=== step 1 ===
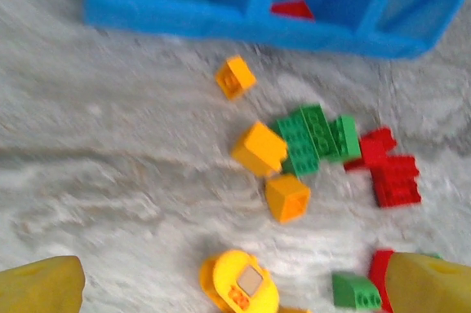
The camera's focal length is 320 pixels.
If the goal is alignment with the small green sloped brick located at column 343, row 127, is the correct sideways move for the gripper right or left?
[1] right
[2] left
1

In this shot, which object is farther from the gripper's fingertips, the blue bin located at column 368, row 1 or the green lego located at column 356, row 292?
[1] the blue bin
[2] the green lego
1

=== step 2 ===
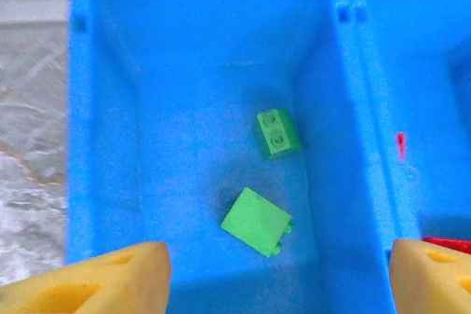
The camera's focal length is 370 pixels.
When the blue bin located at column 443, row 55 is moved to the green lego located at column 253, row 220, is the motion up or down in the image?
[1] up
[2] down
2

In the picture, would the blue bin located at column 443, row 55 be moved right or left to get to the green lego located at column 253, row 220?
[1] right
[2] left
2

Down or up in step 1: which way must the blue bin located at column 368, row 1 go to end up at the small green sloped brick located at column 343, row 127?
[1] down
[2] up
1

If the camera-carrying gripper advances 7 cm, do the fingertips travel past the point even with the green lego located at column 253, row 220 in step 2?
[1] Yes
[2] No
2

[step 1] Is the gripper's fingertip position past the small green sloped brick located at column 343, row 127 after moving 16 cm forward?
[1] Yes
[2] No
2

